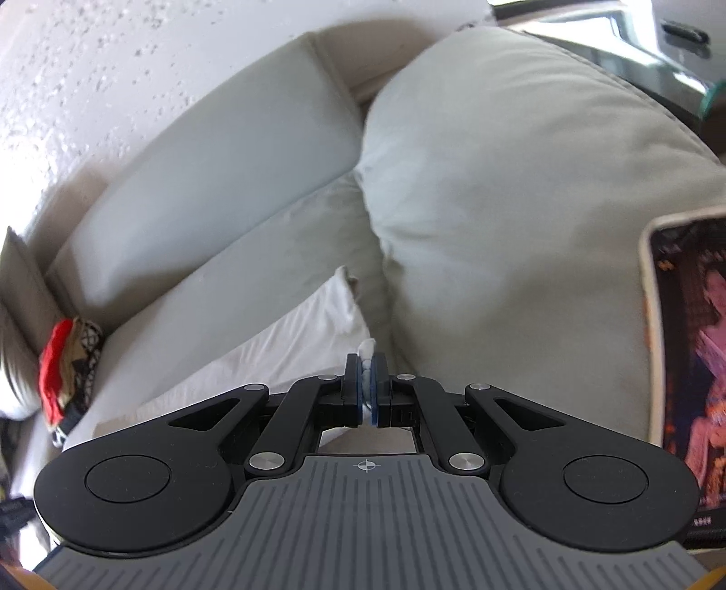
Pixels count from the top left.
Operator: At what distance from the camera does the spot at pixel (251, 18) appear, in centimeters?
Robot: 41.8 centimeters
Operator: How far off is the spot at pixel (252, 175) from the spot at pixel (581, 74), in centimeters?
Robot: 47.2 centimeters
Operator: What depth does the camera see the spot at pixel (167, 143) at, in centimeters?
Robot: 47.1 centimeters
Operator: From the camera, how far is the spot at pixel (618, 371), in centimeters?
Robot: 12.3 centimeters
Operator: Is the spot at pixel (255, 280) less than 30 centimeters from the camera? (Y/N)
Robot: N
